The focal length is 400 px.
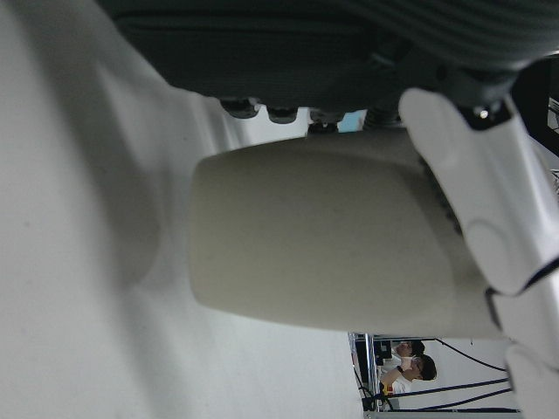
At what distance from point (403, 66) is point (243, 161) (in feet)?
0.190

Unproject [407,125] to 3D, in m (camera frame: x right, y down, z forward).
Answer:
(0.027, -0.018, 0.087)

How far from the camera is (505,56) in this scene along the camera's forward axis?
0.210 feet

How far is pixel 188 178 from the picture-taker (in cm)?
18.3

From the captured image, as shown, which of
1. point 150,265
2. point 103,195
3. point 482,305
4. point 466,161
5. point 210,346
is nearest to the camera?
point 466,161

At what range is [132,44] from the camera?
0.284 ft

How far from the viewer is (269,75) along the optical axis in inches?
3.53

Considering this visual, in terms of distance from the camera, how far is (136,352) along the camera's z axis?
0.133 metres

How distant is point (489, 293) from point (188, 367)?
0.399 feet

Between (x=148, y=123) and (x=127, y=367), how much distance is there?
0.287 feet

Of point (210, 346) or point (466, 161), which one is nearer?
point (466, 161)

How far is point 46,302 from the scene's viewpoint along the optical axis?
101 mm

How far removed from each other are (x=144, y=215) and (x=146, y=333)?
41 millimetres

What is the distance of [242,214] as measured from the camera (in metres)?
0.116

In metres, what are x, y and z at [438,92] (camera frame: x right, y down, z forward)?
(0.030, -0.022, 0.078)

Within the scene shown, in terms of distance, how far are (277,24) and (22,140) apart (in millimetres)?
69

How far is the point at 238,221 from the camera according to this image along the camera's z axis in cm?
11.6

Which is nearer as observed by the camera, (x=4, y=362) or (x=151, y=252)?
(x=4, y=362)

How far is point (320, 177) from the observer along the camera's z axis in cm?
11.1

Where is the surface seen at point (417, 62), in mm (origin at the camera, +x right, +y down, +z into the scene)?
(26, -28, 77)

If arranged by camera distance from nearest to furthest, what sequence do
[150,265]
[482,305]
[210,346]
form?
[482,305] → [150,265] → [210,346]

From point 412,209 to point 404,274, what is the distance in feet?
0.055

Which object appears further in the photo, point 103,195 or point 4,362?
point 103,195
